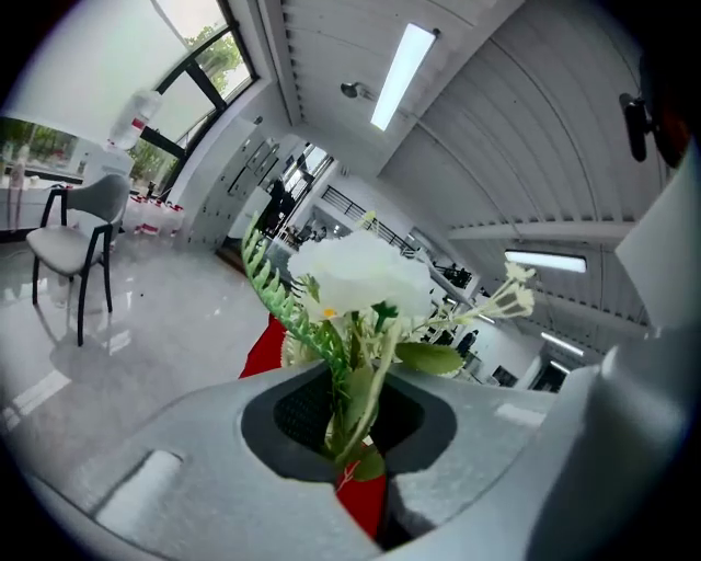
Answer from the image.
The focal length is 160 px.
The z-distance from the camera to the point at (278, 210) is 3.276 metres.
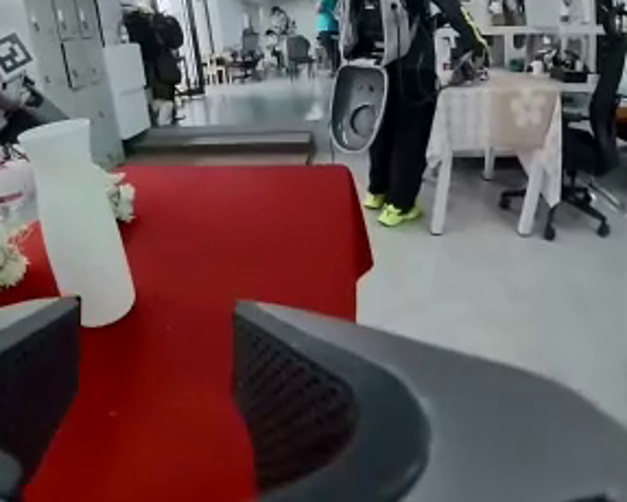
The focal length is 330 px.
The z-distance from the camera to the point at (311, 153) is 2.915 metres.
